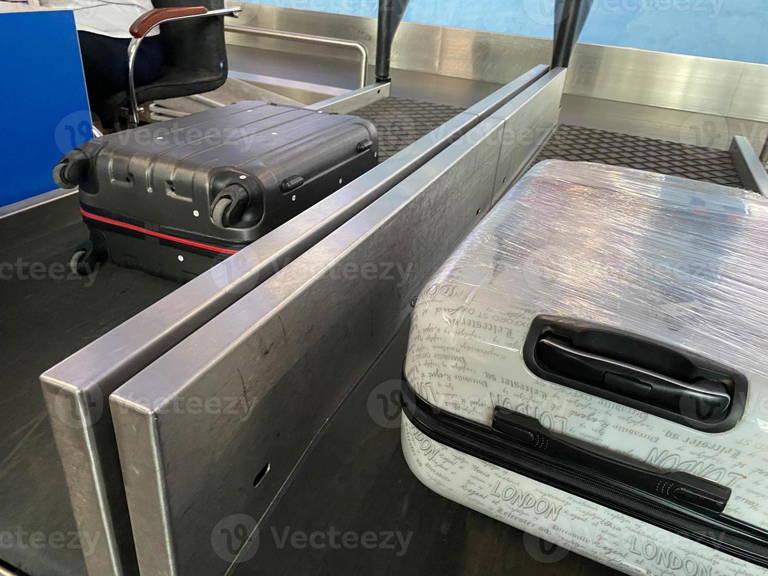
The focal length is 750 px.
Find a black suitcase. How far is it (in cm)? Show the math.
Position in the image: (208, 182)
Endpoints: (84, 217), (376, 136)
Apparent span = √((376 - 84)² + (217 - 136)²) = 303 px
Physical span ≈ 51.9 cm
Depth = focal length × physical span / apparent span = 750 × 51.9 / 303 = 128.5 cm
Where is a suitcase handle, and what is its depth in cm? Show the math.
Position in the image: (612, 464)
Endpoints: (495, 422), (725, 505)
Apparent span = √((725 - 495)² + (505 - 422)²) = 245 px
Physical span ≈ 26.3 cm
Depth = focal length × physical span / apparent span = 750 × 26.3 / 245 = 80.5 cm
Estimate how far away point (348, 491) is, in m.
0.949
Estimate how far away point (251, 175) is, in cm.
119.5
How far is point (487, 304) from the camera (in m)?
0.816
